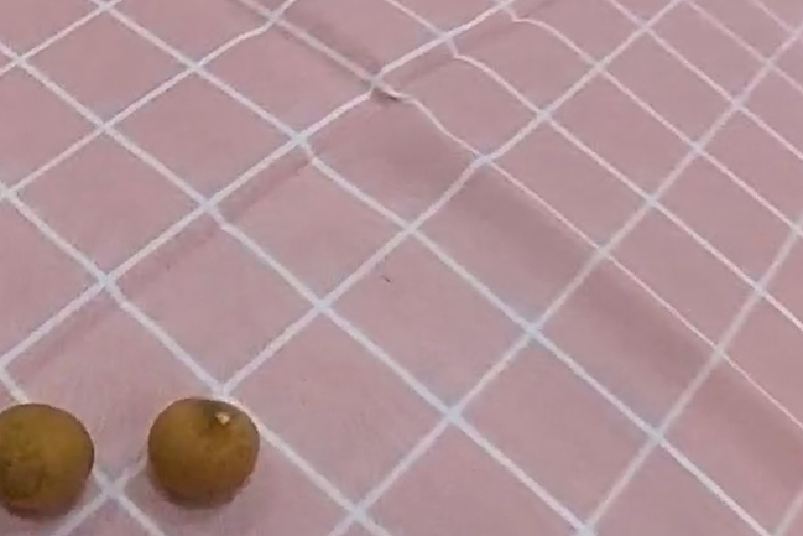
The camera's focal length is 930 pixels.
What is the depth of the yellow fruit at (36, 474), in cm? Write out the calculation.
Physical size ≈ 2.7 cm
Edges: (36, 404), (36, 516)
Apparent size = 516 - 404 = 112 px
Depth = focal length × physical size / apparent size = 930 × 2.7 / 112 = 22.4 cm
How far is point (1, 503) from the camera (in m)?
0.22
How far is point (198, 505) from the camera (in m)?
0.23
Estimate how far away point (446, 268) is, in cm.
26.8
